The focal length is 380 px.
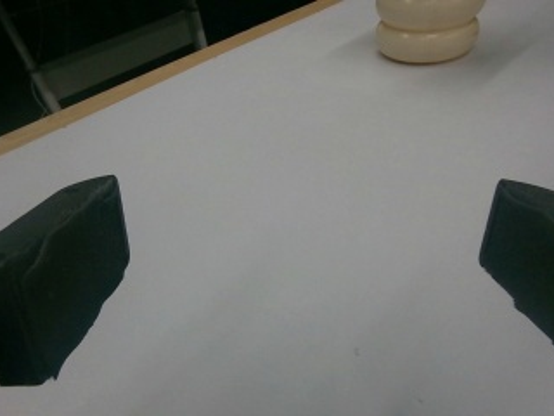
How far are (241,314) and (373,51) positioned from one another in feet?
1.192

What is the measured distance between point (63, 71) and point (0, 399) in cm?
174.3

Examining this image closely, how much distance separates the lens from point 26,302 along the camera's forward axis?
6.0 cm

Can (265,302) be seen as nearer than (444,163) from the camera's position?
Yes

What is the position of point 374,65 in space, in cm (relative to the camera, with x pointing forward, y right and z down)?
(40.4, 10.6, -15.4)

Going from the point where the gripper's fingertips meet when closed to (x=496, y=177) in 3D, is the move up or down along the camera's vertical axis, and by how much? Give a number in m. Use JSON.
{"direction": "up", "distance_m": 0.026}

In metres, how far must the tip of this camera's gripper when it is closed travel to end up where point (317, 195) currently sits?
0.146

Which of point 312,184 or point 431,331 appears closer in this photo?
point 431,331

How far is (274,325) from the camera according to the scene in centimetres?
18.6

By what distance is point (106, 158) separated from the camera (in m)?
0.328

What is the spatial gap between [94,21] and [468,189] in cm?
186.1

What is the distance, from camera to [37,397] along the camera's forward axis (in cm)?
17.3

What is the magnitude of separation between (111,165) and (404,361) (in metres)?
0.271

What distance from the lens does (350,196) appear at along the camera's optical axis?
0.250 metres

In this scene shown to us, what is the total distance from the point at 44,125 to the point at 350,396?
456mm

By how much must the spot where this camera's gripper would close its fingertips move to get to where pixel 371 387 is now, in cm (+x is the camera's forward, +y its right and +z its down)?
(4.6, 3.0, 7.0)

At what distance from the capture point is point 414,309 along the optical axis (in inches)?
7.20

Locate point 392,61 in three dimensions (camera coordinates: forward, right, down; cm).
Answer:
(40.5, 12.5, -15.9)

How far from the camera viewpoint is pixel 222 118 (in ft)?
1.169

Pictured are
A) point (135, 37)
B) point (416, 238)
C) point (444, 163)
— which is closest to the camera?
point (416, 238)

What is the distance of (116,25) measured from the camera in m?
1.690

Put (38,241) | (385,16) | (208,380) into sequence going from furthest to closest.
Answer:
1. (385,16)
2. (208,380)
3. (38,241)

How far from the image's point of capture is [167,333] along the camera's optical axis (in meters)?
0.190

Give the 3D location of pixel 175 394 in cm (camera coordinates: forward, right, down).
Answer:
(16.6, -4.5, 8.3)

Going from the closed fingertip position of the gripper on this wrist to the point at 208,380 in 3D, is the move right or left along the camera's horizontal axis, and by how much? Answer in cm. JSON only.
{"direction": "left", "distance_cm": 4.1}

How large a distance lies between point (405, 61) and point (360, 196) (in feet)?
0.714

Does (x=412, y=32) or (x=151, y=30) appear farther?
(x=151, y=30)
